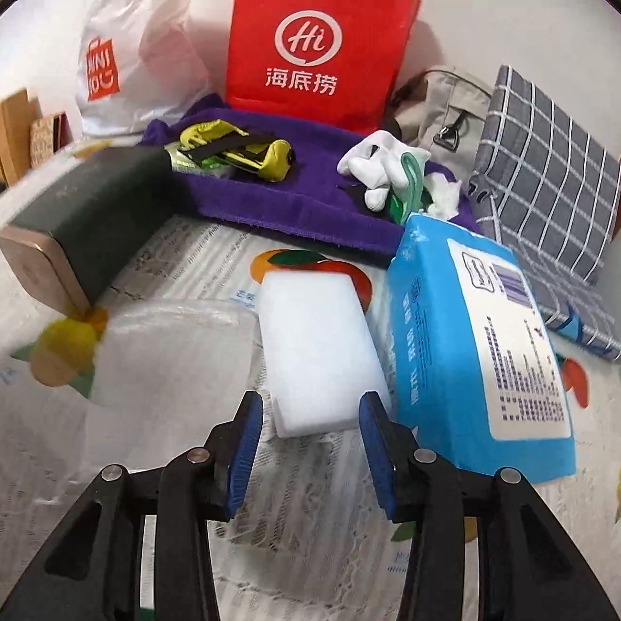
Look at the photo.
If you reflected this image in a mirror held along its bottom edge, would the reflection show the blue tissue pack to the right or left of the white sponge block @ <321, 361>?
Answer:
Right.
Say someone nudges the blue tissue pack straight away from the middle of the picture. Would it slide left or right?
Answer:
Right.
